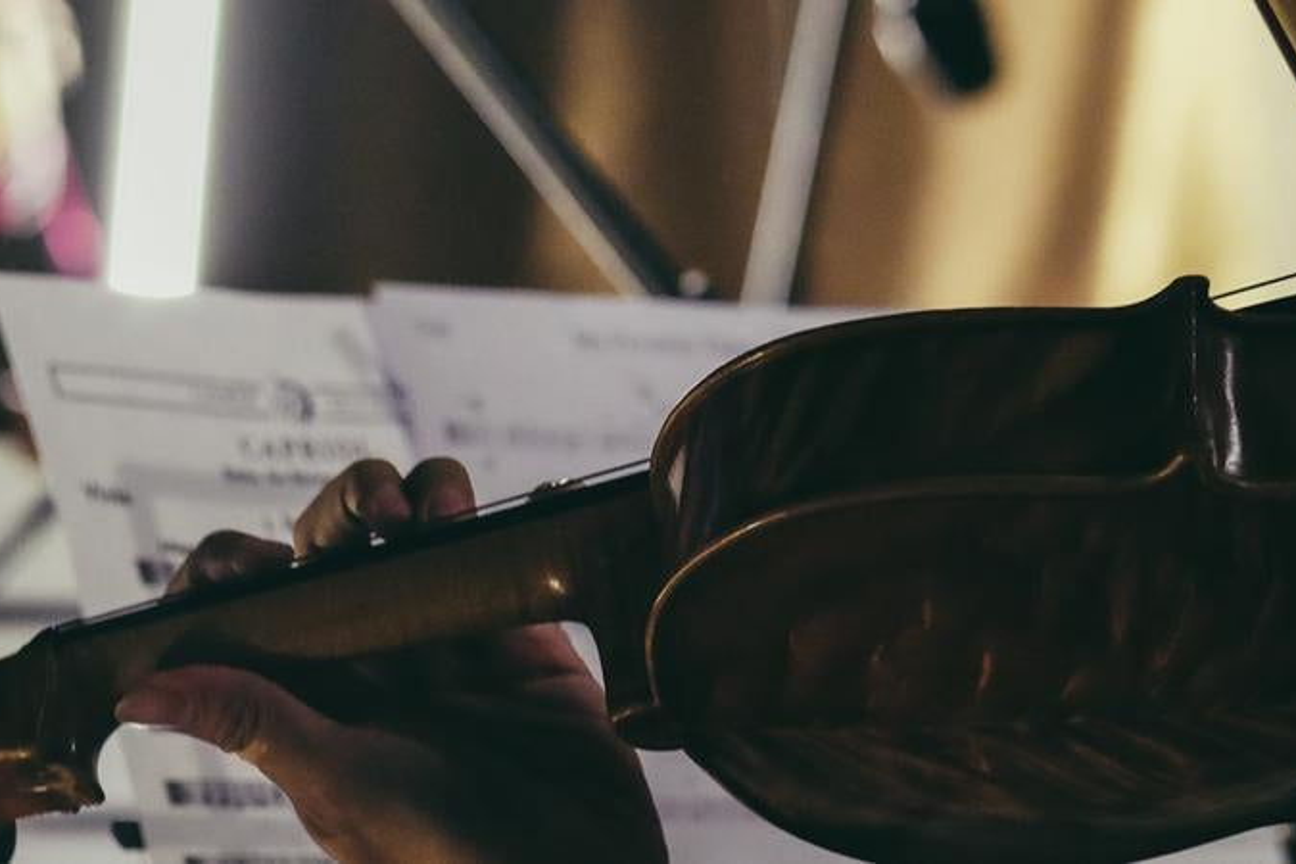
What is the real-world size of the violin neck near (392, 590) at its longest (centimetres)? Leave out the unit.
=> 13.0
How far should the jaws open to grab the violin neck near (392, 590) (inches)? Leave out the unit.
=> 0.9
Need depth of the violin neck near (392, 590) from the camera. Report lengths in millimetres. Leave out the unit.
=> 556
